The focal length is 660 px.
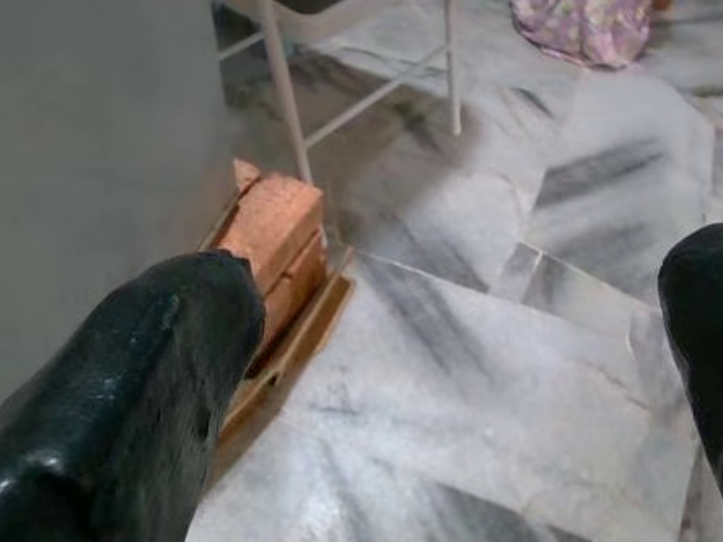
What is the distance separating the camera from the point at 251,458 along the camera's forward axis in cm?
86.9

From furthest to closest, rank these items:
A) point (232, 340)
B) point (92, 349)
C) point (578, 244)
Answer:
point (578, 244) → point (232, 340) → point (92, 349)

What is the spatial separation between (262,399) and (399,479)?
0.692ft

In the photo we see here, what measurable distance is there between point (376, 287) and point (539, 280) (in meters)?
0.267

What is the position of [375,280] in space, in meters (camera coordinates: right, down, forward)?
(0.023, 0.014, 1.049)

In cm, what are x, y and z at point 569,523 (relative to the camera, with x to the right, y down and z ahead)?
(26.3, 31.8, 83.4)

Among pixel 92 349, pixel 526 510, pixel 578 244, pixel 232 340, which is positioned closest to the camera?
pixel 92 349

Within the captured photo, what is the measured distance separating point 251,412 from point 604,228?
0.679 meters

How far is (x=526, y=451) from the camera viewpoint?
0.887m

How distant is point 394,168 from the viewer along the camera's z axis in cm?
121.0

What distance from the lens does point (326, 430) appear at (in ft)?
2.936

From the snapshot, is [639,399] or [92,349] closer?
[92,349]

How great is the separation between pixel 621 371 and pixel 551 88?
27.40 inches

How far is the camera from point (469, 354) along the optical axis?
38.36 inches

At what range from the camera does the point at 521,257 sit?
1090mm

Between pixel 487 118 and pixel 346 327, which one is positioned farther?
pixel 487 118

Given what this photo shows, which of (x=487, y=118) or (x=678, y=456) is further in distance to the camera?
(x=487, y=118)

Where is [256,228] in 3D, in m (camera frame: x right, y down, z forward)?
(-0.132, -0.054, 0.843)

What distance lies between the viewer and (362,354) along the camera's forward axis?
0.968 meters

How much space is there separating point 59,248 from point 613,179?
3.309 feet

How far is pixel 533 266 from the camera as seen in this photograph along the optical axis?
3.548ft

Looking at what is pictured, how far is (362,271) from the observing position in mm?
1059

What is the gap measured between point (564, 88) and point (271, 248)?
879 mm
